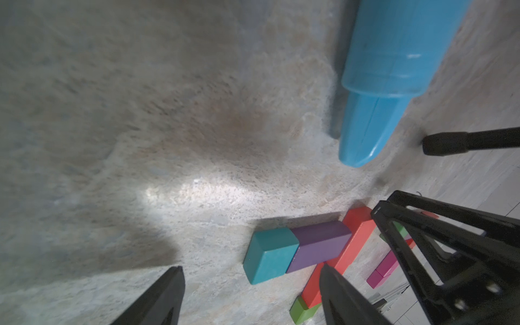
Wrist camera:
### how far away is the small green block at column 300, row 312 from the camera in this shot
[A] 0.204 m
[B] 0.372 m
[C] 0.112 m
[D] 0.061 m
[A]

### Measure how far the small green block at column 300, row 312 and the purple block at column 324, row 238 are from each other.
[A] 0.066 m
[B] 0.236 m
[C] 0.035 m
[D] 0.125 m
[D]

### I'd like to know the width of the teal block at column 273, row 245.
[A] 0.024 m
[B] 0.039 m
[B]

